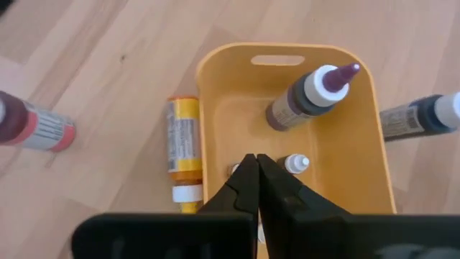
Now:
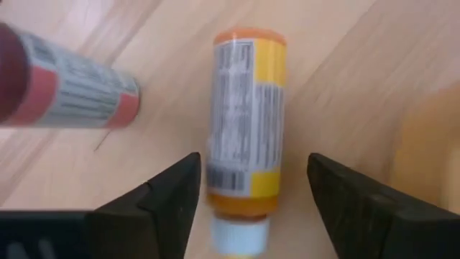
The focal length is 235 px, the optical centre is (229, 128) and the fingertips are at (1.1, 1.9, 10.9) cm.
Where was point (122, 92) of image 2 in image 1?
[65, 124]
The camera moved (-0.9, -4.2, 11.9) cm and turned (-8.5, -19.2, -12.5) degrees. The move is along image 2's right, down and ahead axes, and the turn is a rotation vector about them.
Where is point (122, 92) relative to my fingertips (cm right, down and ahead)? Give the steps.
Same point in image 1: (65, 124)
Lens distortion: small
Without the rotation = (65, 124) rotated by (8.5, 19.2, 12.5) degrees = (168, 69)
Shift in x = 168 - 122 = 46 px
Pixels from centre = 168 - 229 = -61 px
Depth = (focal length * move right - pixels from centre * move ahead) / shift = (235 * (-0.9) - (-61) * 11.9) / 46 = (-211.5 - (-725.9)) / 46 = 514.4 / 46 = 11.2 cm
Right of the camera = (x - centre x) * depth / focal length = (122 - 229) * 11.2 / 235 = -5.1 cm
Down from the camera = (y - centre y) * depth / focal length = (92 - 128) * 11.2 / 235 = -1.7 cm
Offset = (right, down, depth) - fingertips = (-5.1, -1.7, 11.2) - (1.1, 1.9, 10.9) = (-6.2, -3.6, 0.3) cm
Would closing now pinch that exact spot? no
